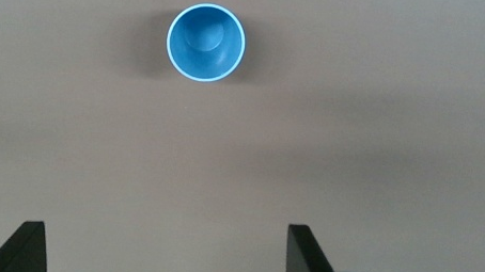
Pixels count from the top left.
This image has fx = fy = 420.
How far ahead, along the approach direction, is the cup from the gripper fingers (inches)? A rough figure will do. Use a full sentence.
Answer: Looking down the gripper's axis, the fingertips are behind the cup by 14 inches.
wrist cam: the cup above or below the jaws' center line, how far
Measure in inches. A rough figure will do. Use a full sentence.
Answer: In end-effector coordinates, the vertical delta from the gripper's pointing axis to the cup is 3 inches up.
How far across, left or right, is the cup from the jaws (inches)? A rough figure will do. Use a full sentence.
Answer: The side offset from the fingertips to the cup works out to 1 inch right.
